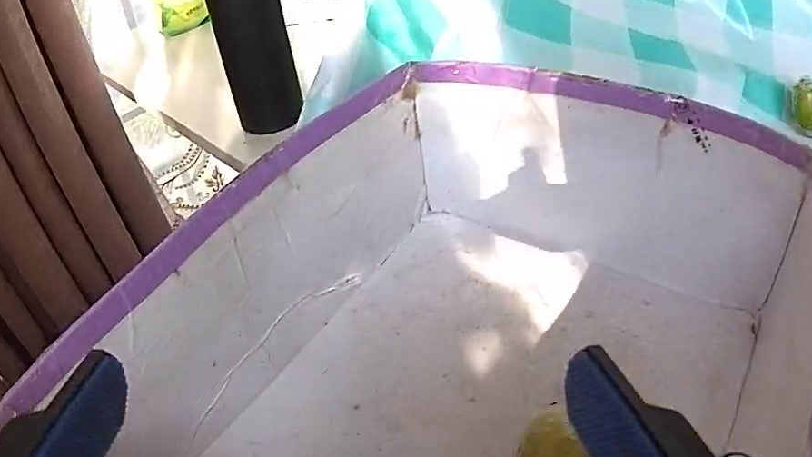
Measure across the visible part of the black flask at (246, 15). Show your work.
Real span ≈ 6.3 cm
Edge pixels: (211, 24), (282, 7)
Span in the image = √((282 − 211)² + (24 − 7)²) = 73 px
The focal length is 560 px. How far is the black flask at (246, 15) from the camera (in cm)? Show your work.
Depth = focal length × real span / span in the image = 560 × 6.3 / 73 = 48.3 cm
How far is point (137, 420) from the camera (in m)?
0.244
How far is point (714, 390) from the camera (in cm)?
23.8
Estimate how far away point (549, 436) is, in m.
0.222
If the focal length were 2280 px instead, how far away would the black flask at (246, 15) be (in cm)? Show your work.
Depth = focal length × real span / span in the image = 2280 × 6.3 / 73 = 196.8 cm
